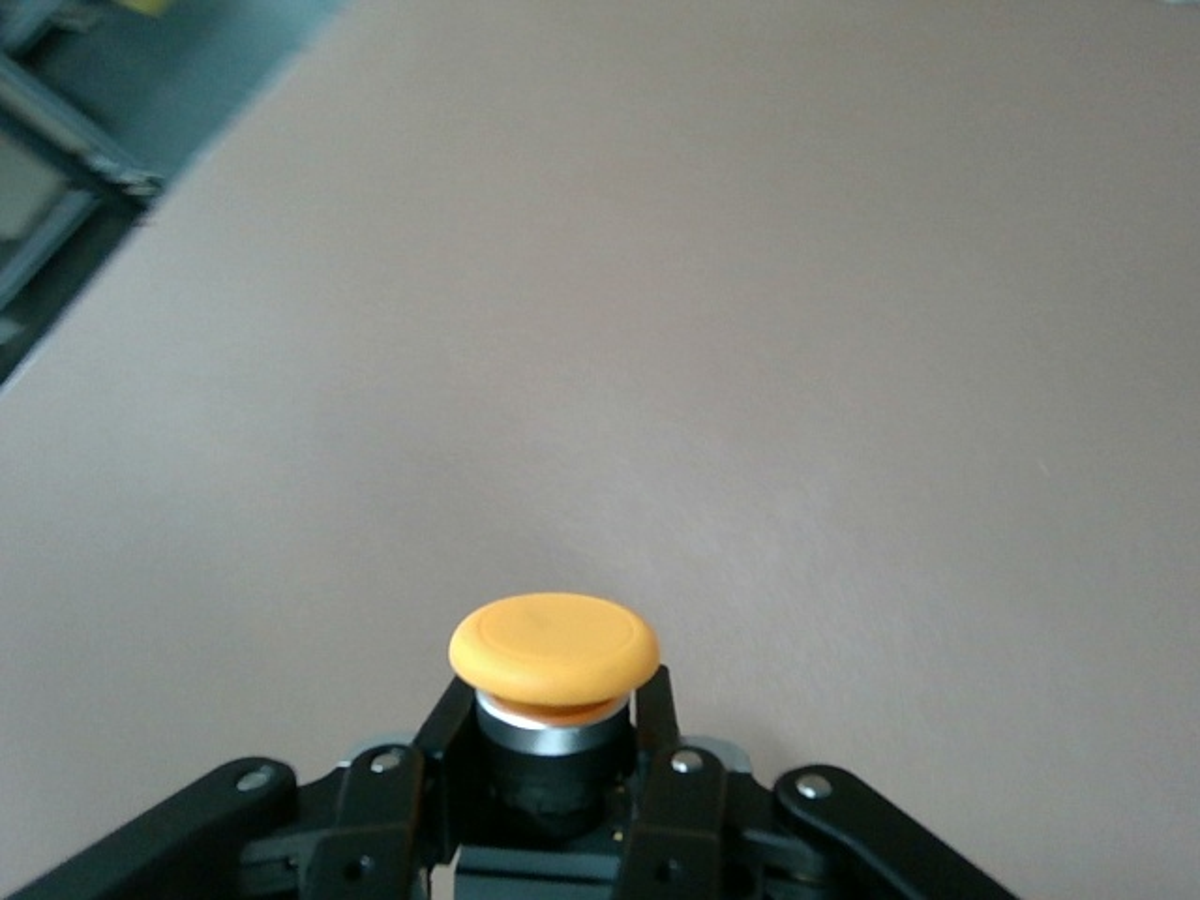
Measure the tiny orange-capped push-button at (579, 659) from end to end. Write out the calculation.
Actual span ≈ 3.7 cm
Edges: (450, 659), (659, 659)
Apparent span = 659 - 450 = 209 px
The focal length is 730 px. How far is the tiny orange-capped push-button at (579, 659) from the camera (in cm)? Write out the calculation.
Depth = focal length × actual span / apparent span = 730 × 3.7 / 209 = 12.9 cm
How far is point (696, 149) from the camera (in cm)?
35.5
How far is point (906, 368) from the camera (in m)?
0.281
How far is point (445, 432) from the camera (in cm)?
35.1
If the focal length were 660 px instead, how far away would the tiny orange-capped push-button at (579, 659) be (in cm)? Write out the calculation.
Depth = focal length × actual span / apparent span = 660 × 3.7 / 209 = 11.7 cm
